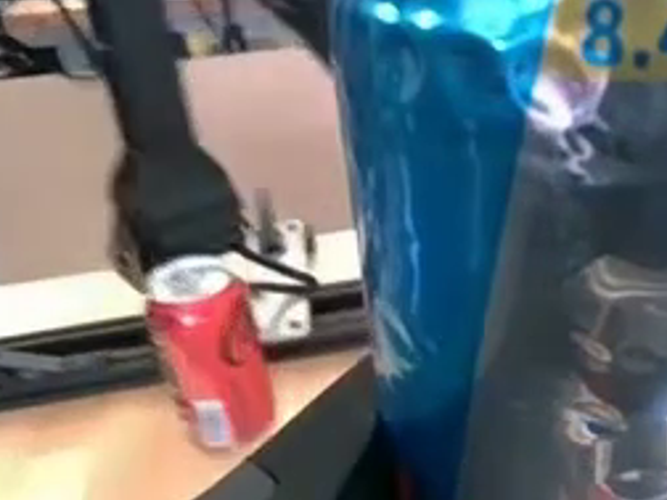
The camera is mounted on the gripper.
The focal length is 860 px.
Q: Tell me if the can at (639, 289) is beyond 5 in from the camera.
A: No.
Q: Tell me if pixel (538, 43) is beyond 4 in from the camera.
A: No.
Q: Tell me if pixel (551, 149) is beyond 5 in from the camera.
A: No.
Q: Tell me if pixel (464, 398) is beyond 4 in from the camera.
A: No.
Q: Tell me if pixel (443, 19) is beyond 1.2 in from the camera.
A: Yes.
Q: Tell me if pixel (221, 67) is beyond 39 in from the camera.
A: Yes.
